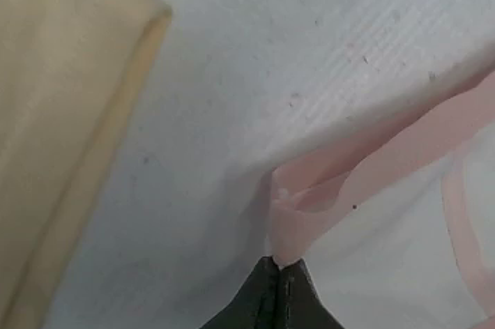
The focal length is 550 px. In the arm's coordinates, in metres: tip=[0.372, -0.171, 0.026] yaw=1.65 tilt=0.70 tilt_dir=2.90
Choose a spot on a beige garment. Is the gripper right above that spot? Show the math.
Beige garment: at (9, 45)
Going straight down, the gripper lands at: (273, 250)
Error right in the picture ≈ -0.065 m
Error up in the picture ≈ 0.057 m
Picture right, in the arm's axes = (cos(yaw), sin(yaw)) = (cos(1.65), sin(1.65)) = (-0.079, 0.997)
Picture up, in the arm's axes = (-sin(yaw), cos(yaw)) = (-0.997, -0.079)
Move = error right × picture right + error up × picture up = -0.065 × (-0.079, 0.997) + 0.057 × (-0.997, -0.079) = (-0.052, -0.069) m
Target = tip + move = (0.372, -0.171) + (-0.052, -0.069) = (0.320, -0.240) m
Distance to move = √((-0.052)² + (-0.069)²) = 0.086 m
Lined up (within 0.02 m)? 0.086 ≥ 0.02, so no
